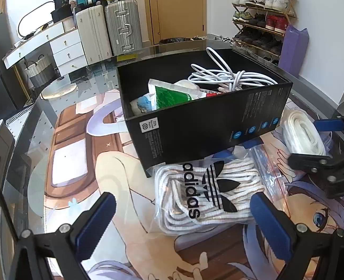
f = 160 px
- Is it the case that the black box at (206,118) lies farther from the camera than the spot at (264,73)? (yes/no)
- No.
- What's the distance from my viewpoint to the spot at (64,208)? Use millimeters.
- Looks like 137 mm.
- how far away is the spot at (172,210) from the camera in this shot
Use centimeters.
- The depth is 10.7 cm.
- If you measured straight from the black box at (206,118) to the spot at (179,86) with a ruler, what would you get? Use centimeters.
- 6.7 cm or so.
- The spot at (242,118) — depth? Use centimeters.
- About 14.6 cm.
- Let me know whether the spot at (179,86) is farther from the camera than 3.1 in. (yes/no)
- Yes.
